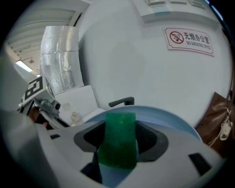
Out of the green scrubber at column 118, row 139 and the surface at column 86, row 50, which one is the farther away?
surface at column 86, row 50
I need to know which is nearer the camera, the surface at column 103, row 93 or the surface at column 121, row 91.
surface at column 121, row 91
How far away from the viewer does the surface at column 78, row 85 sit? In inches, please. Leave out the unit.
16.7
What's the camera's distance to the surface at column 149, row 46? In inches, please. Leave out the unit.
7.3
